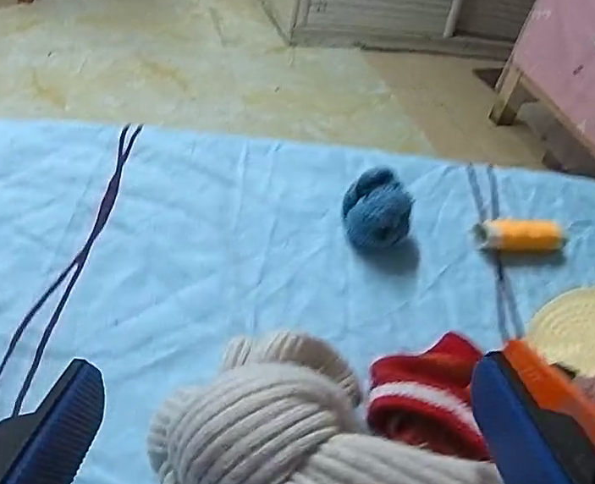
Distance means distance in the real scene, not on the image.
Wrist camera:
Point (101,137) and point (55,86) are 158.6 cm apart.
Point (283,268) and point (46,242) are 11.0 cm apart.
Point (67,115) and point (475,470) are 165.4 cm apart.
In the comparison between point (283,268) and point (67,115), the closer to the camera is point (283,268).
Depth-wise, of point (101,137) and point (366,318), the nearer is point (366,318).
